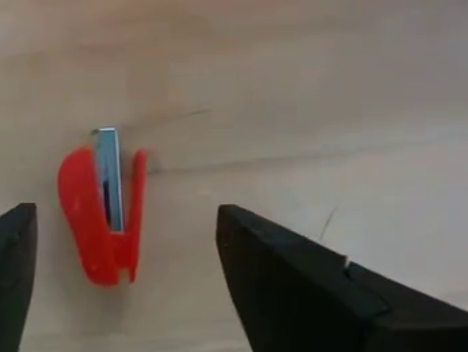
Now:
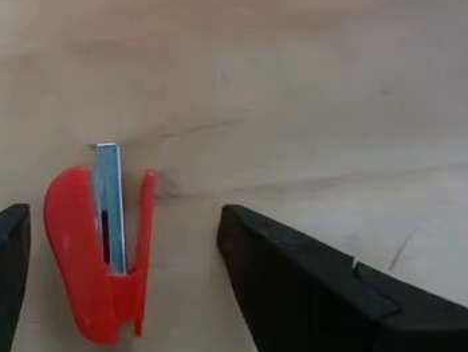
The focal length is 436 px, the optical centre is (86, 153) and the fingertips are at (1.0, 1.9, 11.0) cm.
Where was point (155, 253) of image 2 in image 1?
[146, 215]
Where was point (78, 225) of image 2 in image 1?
[85, 194]
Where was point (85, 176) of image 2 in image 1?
[90, 156]
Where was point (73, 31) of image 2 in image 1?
[73, 34]
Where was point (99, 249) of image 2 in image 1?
[102, 212]
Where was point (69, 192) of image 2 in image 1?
[77, 168]
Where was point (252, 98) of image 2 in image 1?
[222, 94]
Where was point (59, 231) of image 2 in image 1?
[71, 198]
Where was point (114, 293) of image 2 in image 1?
[114, 247]
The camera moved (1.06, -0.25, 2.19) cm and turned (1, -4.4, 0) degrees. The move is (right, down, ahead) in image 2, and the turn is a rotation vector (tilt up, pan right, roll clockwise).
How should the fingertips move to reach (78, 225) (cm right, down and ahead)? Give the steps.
Match in image 1: (85, 194)
Lens distortion: small
With the camera's turn undone = (85, 194) rotated by (-1, 4.4, 0) degrees = (119, 202)
Disparity in x = 119 - 78 = 41 px
Pixels from centre = 119 - 86 = 33 px
Depth = (focal length * move right - pixels from centre * move ahead) / disparity = (436 * 1.06 - 33 * 2.19) / 41 = (462.16 - 72.27) / 41 = 389.89 / 41 = 9.5 cm
Right of the camera = (x - centre x) * depth / focal length = (78 - 86) * 9.5 / 436 = -0.2 cm
Down from the camera = (y - centre y) * depth / focal length = (225 - 153) * 9.5 / 436 = 1.6 cm
From the fingertips = (right, down, depth) - fingertips = (-0.2, 1.6, 9.5) - (1.0, 1.9, 11.0) = (-1.2, -0.3, -1.5) cm
Would closing now pinch that exact spot? yes
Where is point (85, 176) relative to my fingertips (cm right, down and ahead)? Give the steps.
Match in image 1: (90, 156)
Lens distortion: small
With the camera's turn undone = (90, 156) rotated by (-1, 4.4, 0) degrees = (124, 164)
Disparity in x = 124 - 85 = 39 px
Pixels from centre = 124 - 86 = 38 px
Depth = (focal length * move right - pixels from centre * move ahead) / disparity = (436 * 1.06 - 38 * 2.19) / 39 = (462.16 - 83.22) / 39 = 378.94 / 39 = 9.7 cm
Right of the camera = (x - centre x) * depth / focal length = (85 - 86) * 9.7 / 436 = 0.0 cm
Down from the camera = (y - centre y) * depth / focal length = (176 - 153) * 9.7 / 436 = 0.5 cm
From the fingertips = (right, down, depth) - fingertips = (0.0, 0.5, 9.7) - (1.0, 1.9, 11.0) = (-1.0, -1.4, -1.3) cm
Would closing now pinch that exact spot? maybe
